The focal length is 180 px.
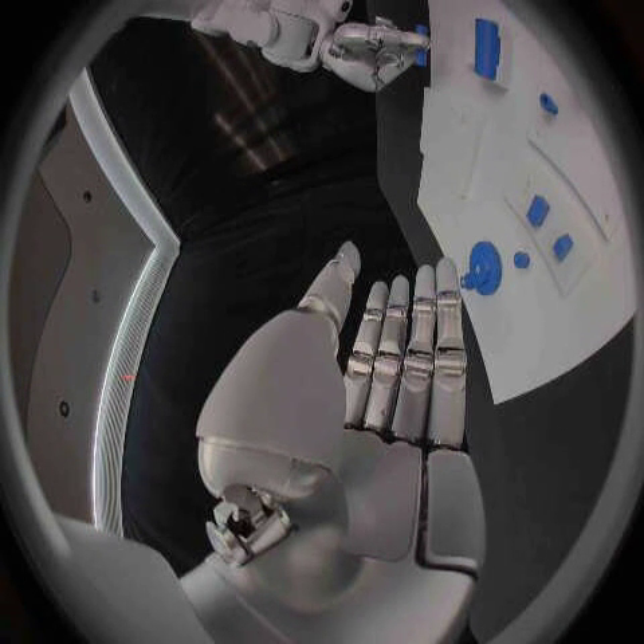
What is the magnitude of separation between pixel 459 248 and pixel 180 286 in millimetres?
1641

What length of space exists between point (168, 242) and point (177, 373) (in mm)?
979

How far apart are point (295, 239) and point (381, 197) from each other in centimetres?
58.3

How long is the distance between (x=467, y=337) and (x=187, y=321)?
54.89 inches

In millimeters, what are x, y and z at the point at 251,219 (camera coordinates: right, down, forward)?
(-553, -624, 1237)

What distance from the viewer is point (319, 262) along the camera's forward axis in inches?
37.04

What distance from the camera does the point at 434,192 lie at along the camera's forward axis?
259 millimetres

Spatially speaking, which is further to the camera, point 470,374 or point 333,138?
point 333,138

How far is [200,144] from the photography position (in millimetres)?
887

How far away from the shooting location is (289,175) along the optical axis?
1.222 metres

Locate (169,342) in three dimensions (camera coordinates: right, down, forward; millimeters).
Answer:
(-1061, 113, 982)

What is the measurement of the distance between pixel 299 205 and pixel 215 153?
0.742m

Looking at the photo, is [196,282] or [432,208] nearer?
[432,208]

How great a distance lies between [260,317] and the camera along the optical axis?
2.986 feet

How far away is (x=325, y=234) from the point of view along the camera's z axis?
1.009 meters

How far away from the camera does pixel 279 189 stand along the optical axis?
1232 millimetres

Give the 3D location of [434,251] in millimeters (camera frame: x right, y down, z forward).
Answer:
(215, -112, 312)

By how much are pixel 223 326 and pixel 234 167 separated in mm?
982

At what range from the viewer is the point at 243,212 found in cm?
130.4

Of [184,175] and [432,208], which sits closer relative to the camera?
[432,208]

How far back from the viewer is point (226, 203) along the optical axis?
1.305 meters
